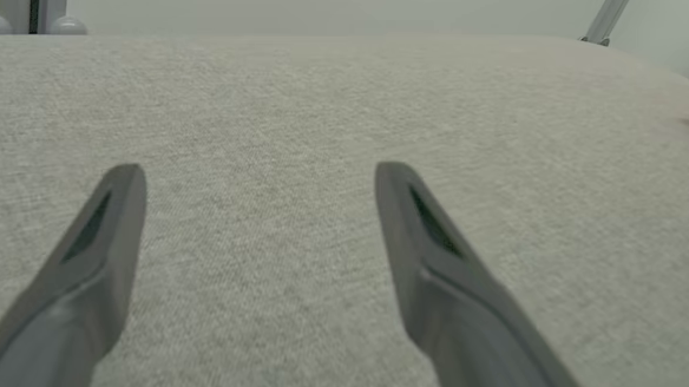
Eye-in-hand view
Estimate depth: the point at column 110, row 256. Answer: Estimated at 8 cm.
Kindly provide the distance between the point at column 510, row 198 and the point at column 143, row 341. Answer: Looks like 15 cm.
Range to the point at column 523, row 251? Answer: I'd say 20 cm.
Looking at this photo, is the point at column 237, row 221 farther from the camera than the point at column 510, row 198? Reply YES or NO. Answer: NO
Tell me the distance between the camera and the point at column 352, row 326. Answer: Estimated at 15 cm.
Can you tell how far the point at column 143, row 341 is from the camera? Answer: Somewhere near 12 cm.
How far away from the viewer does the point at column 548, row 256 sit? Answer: 20 cm or so.
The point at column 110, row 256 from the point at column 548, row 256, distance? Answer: Somewhere around 16 cm.
